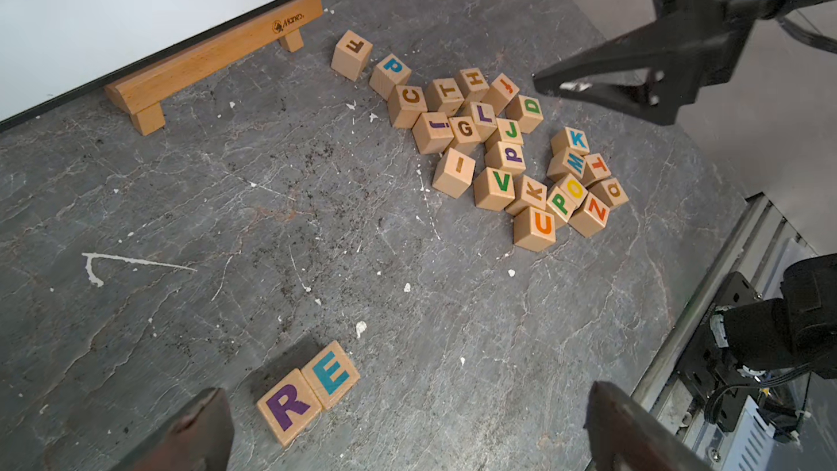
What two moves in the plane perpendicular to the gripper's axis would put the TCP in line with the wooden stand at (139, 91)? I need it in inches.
Left 7.2 in / up 1.1 in.

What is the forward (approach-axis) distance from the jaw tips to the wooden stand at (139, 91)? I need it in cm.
Approx. 20.2 cm.

